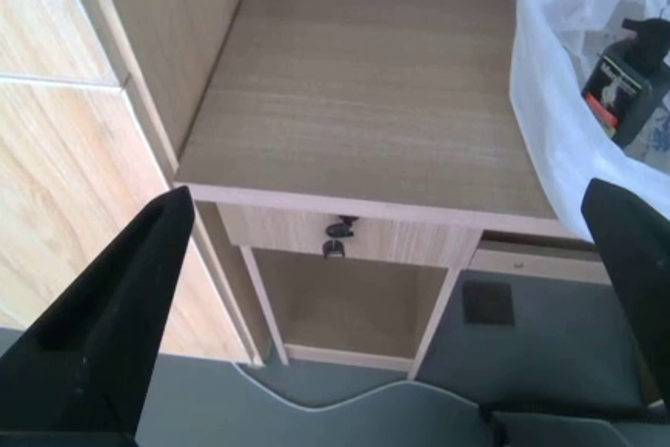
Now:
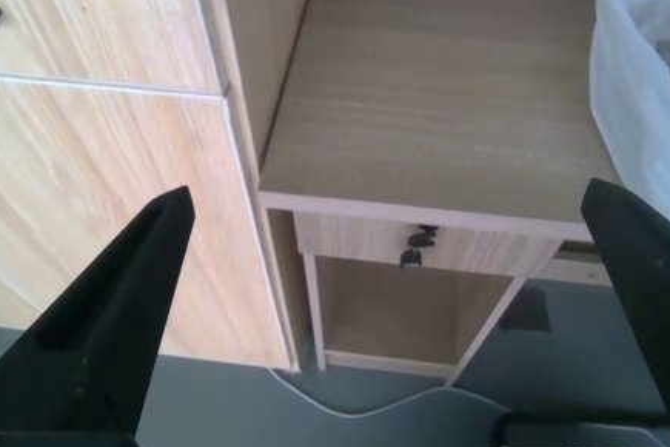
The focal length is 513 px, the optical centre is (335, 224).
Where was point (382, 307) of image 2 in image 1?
[343, 301]
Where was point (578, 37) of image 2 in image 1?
[510, 29]
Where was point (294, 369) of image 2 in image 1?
[256, 363]
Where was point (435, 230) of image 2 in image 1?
[354, 221]
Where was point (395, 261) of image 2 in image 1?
[319, 251]
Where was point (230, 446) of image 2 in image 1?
[191, 439]
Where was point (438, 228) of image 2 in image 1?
[358, 219]
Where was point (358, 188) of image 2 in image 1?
[272, 179]
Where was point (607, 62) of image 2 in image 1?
[522, 52]
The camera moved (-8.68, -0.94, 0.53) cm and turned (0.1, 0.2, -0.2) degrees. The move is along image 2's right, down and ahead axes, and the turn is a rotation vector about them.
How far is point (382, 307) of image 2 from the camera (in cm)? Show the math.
Same point in image 1: (343, 301)
Lens distortion: small
With the camera's turn undone = (343, 301) rotated by (-0.1, -0.2, 0.2) degrees = (341, 302)
Parallax in x = 341 − 382 = -41 px
Pixels from centre = 341 − 335 = 6 px
Depth = (focal length × move right − pixels from centre × move ahead) / parallax = (513 × (-8.68) − 6 × 0.53) / (-41) = (-4452.84 − 3.18) / (-41) = -4456.02 / (-41) = 108.7 cm
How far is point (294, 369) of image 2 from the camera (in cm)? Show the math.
Same point in image 1: (256, 363)
Lens distortion: small
With the camera's turn undone = (256, 363) rotated by (-0.1, -0.2, 0.2) degrees = (254, 364)
Parallax in x = 254 − 294 = -40 px
Pixels from centre = 254 − 335 = -81 px
Depth = (focal length × move right − pixels from centre × move ahead) / parallax = (513 × (-8.68) − (-81) × 0.53) / (-40) = (-4452.84 − (-42.93)) / (-40) = -4409.91 / (-40) = 110.2 cm
